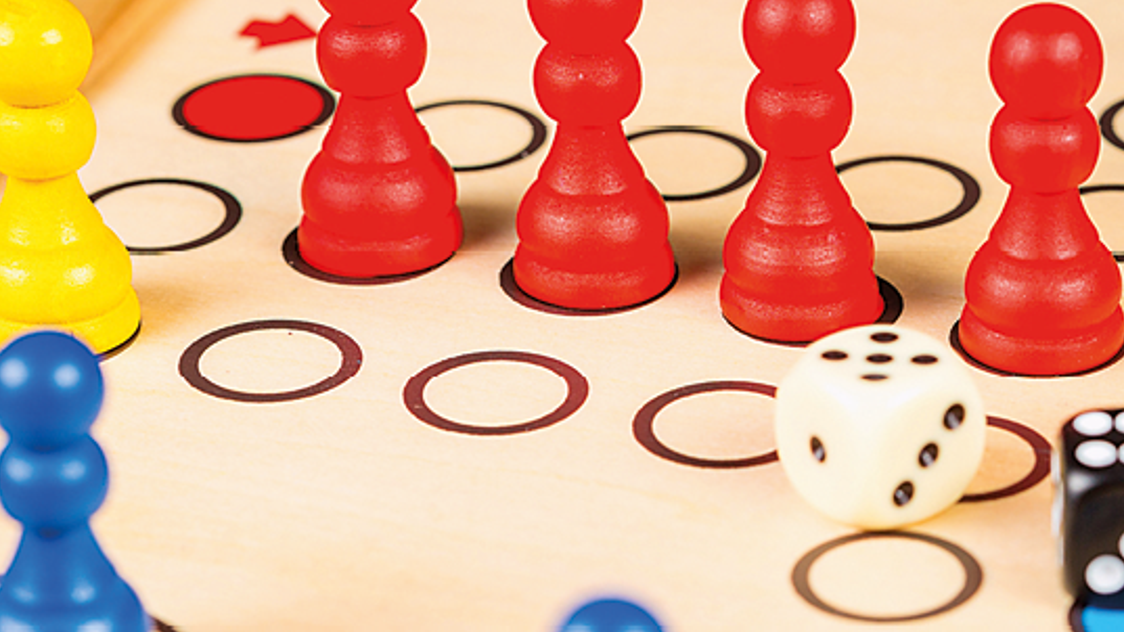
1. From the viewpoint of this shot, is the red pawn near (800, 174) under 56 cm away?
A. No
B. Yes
B
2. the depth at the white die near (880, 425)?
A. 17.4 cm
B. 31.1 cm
B
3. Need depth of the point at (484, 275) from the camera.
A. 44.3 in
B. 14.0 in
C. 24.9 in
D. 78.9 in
B
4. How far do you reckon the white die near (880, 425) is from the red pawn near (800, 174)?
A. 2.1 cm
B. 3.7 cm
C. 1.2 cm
B
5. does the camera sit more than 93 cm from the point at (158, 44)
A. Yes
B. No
B
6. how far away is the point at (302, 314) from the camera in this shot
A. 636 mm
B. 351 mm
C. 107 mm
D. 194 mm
B
